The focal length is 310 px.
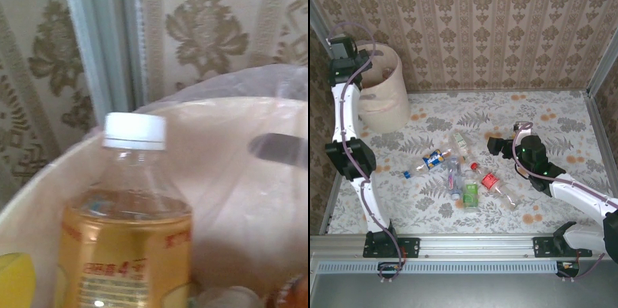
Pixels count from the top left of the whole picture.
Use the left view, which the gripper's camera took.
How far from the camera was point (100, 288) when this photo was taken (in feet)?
0.423

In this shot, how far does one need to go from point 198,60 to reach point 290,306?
0.210 meters

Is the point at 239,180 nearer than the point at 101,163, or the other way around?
the point at 101,163

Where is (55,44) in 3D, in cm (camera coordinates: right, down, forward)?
(-7.3, -8.2, 23.3)

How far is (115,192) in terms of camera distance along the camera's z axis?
150mm

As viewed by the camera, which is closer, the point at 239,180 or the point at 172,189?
the point at 172,189

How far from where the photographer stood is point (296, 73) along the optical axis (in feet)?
0.570

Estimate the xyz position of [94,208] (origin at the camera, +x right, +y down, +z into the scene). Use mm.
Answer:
(-27, 25, 141)

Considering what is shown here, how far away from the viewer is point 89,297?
0.130 meters

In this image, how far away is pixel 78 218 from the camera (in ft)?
0.450

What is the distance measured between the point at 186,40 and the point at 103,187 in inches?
5.99

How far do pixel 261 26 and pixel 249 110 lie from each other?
71 mm

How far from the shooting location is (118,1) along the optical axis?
23.4 centimetres

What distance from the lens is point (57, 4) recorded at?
220mm

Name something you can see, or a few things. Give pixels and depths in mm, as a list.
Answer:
- bin [233, 111]: 182 mm
- orange-labelled bottle [123, 255]: 128 mm

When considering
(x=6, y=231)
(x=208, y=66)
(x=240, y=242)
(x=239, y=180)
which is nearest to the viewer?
(x=6, y=231)

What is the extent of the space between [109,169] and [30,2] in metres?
0.127

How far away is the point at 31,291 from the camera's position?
0.316 feet
